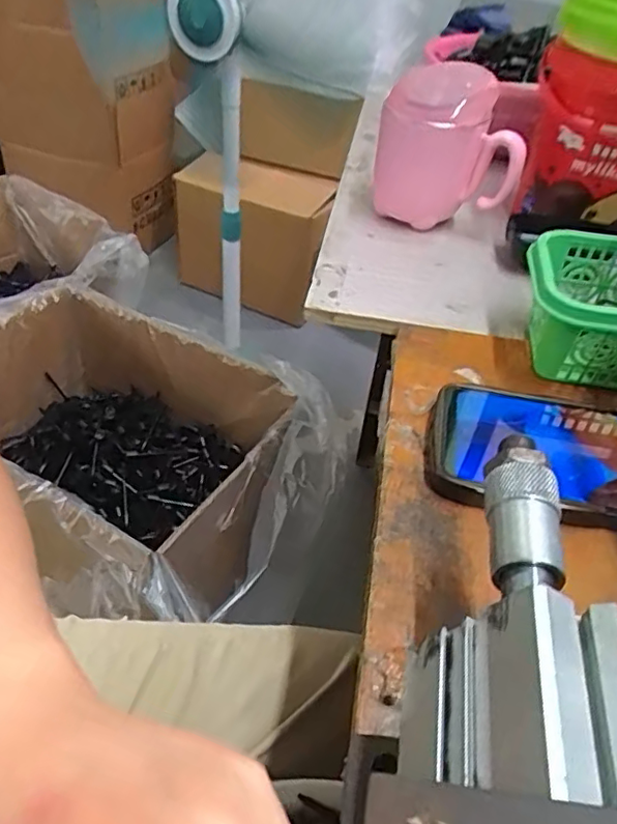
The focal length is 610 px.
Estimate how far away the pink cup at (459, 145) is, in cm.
46.9
